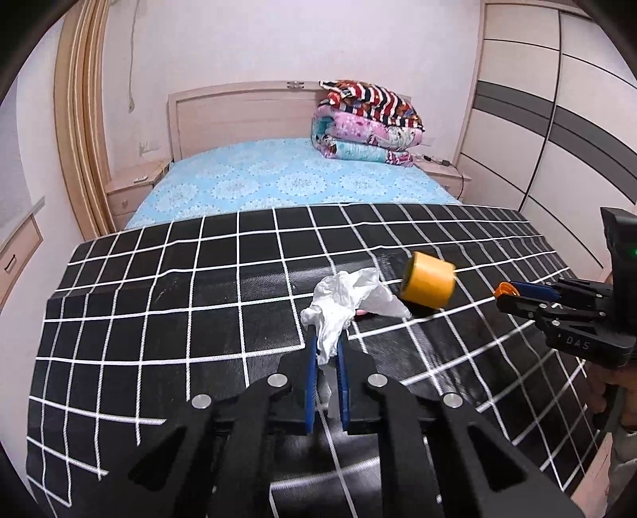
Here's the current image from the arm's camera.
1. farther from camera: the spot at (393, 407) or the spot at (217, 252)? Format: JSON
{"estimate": "spot at (217, 252)"}
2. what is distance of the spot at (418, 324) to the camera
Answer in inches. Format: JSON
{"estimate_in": 8.4}
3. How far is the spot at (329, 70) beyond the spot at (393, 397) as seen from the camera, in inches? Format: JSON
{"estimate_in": 47.0}
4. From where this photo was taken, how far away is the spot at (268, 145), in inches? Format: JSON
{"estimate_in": 57.5}
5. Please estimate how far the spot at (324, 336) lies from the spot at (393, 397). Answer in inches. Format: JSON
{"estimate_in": 1.9}
